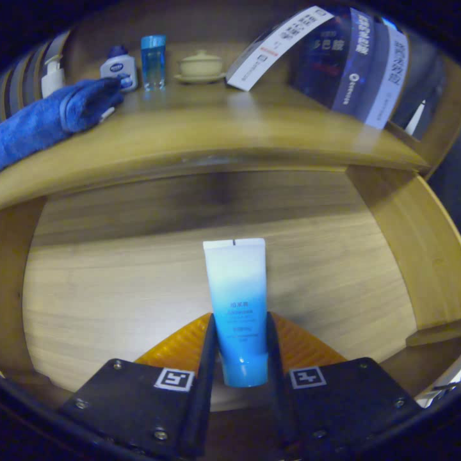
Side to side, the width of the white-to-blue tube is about 1.4 inches.
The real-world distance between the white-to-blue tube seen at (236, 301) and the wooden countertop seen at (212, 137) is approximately 4.9 inches.
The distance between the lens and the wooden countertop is 5.1 inches.
